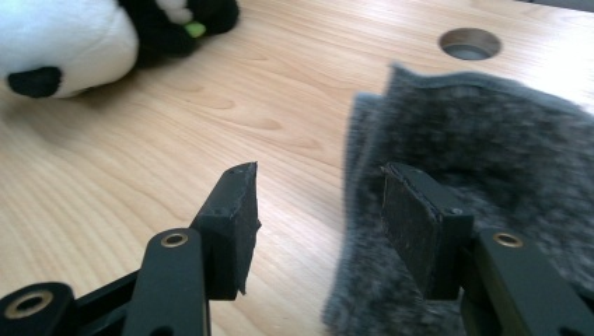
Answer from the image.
Query: Estimate the camera's range to the grey cloth at 491,140.
[a] 19.6 cm
[b] 12.7 cm
Result: b
Query: Estimate the camera's range to the surface at 583,170.
[a] 8.5 cm
[b] 5.7 cm
[c] 12.5 cm
Result: c
Query: Estimate the camera's range to the surface at 102,301.
[a] 6.2 cm
[b] 13.0 cm
Result: a
Query: Estimate the camera's range to the surface at 278,116.
[a] 11.8 cm
[b] 23.9 cm
Result: b
Query: Estimate the camera's range to the surface at 367,272.
[a] 13.9 cm
[b] 7.8 cm
Result: a
Query: Estimate the camera's range to the surface at 423,269.
[a] 15.6 cm
[b] 7.5 cm
Result: b
